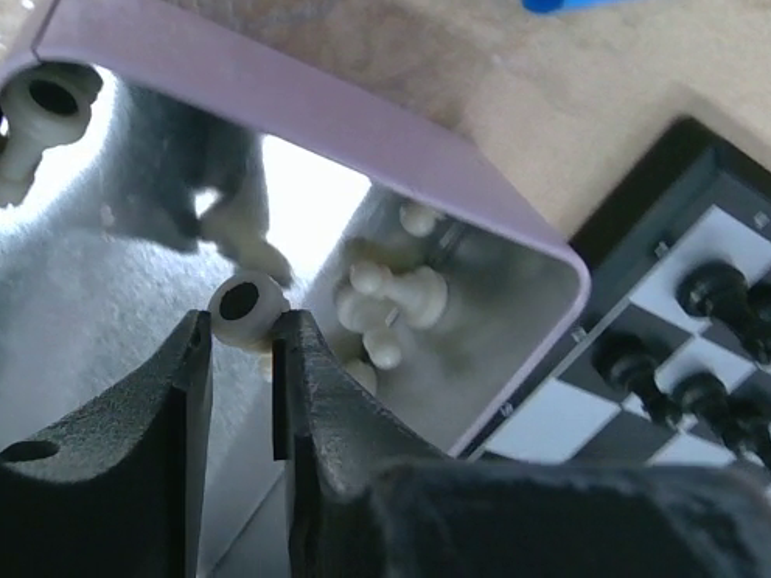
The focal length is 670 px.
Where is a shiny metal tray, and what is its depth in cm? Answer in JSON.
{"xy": [62, 282], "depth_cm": 16.5}
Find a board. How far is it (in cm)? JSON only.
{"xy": [698, 212], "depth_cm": 16.9}
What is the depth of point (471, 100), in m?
0.16
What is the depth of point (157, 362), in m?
0.11
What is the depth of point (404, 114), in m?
0.15
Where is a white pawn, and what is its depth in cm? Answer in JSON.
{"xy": [414, 289], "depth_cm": 17.0}
